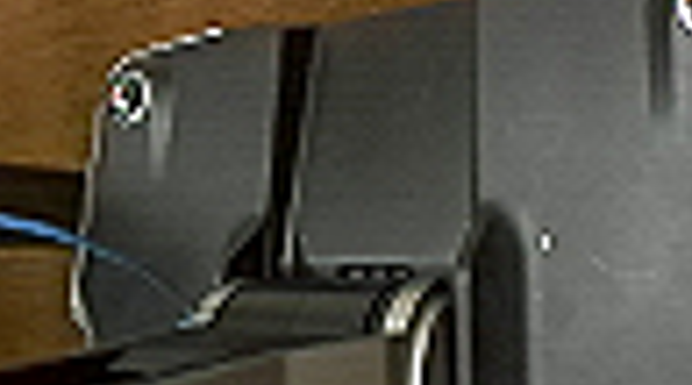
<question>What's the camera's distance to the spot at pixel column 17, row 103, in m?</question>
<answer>About 1.178 m from the camera.</answer>
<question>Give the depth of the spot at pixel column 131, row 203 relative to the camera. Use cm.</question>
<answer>The camera is 66.2 cm from the spot at pixel column 131, row 203.</answer>
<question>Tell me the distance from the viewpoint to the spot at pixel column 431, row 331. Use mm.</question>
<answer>The depth is 392 mm.</answer>
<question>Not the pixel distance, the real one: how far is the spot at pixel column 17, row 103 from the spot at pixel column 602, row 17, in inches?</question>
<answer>I get 40.9 in.</answer>
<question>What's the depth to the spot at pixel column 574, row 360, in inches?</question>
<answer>I'd say 16.0 in.</answer>
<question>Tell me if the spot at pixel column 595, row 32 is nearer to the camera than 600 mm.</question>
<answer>Yes</answer>
